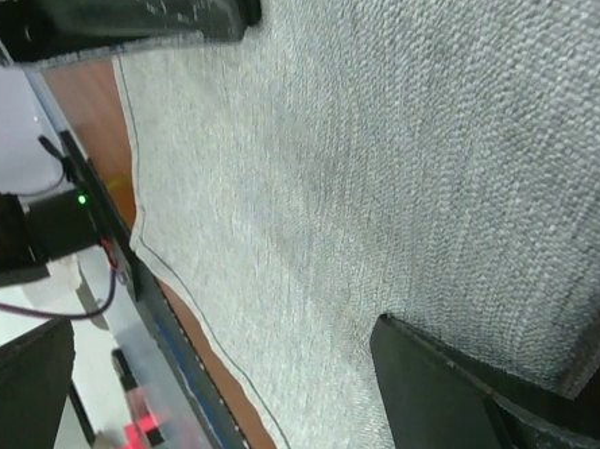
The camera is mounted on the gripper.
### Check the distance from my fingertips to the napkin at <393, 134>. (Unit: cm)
6.8cm

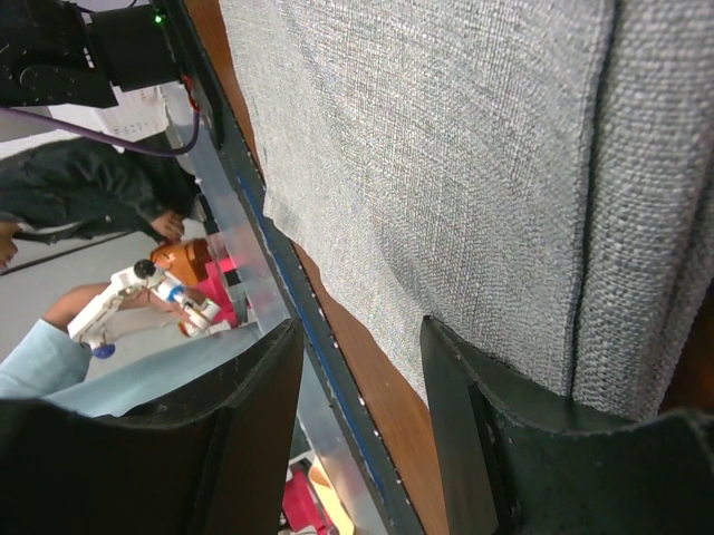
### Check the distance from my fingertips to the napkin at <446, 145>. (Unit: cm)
7.1cm

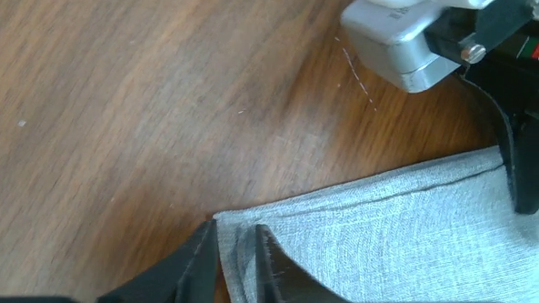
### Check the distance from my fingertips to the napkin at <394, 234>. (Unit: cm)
9.1cm

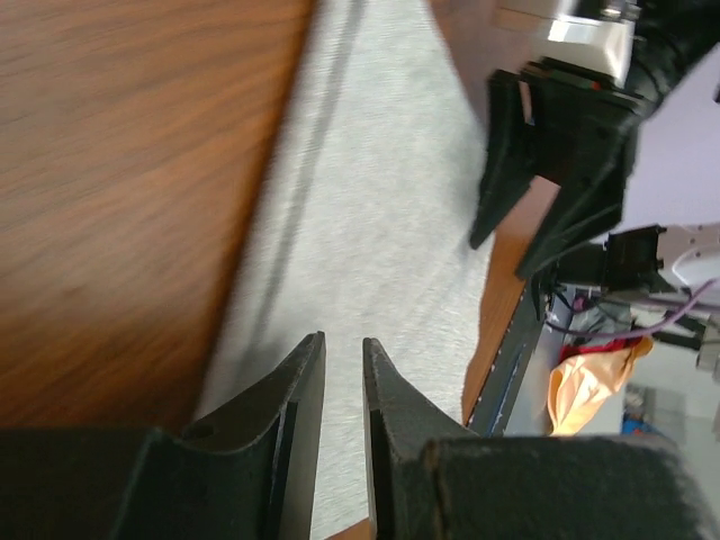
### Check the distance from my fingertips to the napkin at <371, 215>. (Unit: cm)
7.8cm

